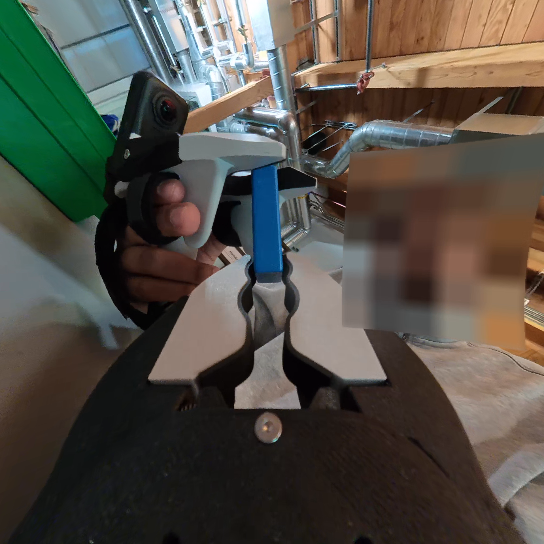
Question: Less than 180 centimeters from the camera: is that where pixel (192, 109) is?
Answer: No.

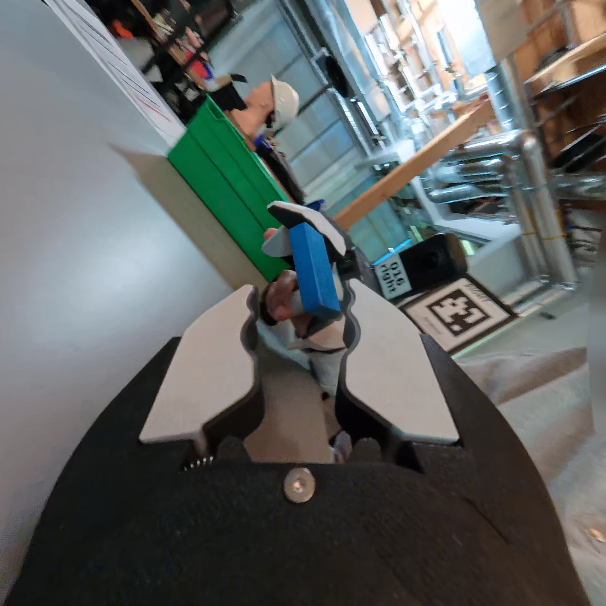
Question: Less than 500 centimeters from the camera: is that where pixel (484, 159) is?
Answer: Yes.

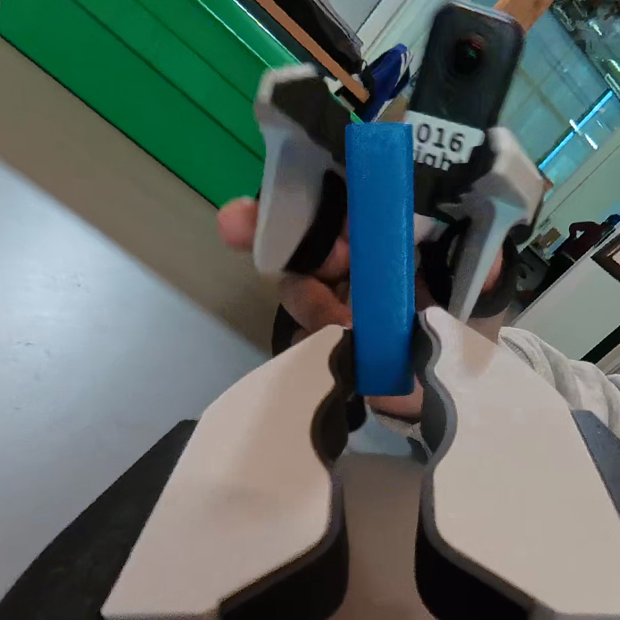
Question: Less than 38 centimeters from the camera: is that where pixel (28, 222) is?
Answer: Yes.

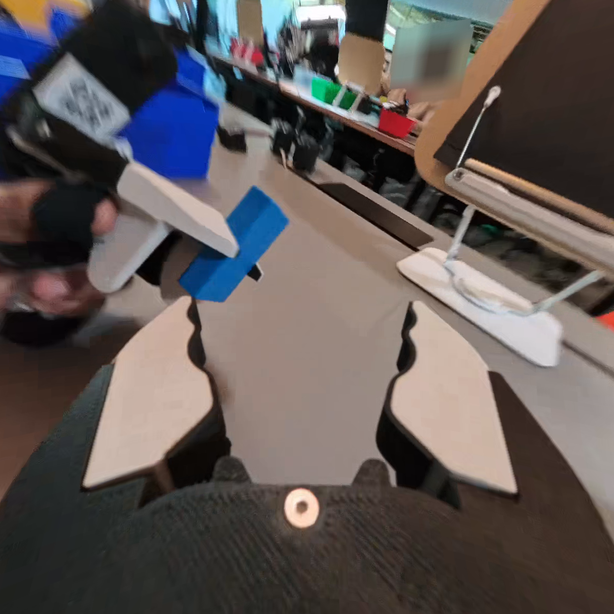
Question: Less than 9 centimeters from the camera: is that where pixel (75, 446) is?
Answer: Yes.

